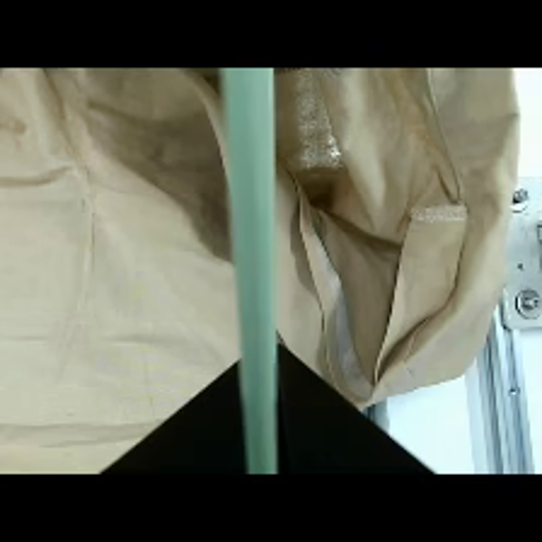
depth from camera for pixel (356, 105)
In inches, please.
12.1 inches.
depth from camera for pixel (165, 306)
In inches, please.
11.7 inches.
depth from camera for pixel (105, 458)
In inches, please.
11.3 inches.
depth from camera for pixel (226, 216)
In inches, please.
12.7 inches.
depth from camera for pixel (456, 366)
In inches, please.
13.6 inches.
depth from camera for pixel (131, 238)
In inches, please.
11.7 inches.
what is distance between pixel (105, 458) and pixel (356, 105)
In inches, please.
8.8 inches.
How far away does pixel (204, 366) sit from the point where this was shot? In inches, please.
11.9 inches.
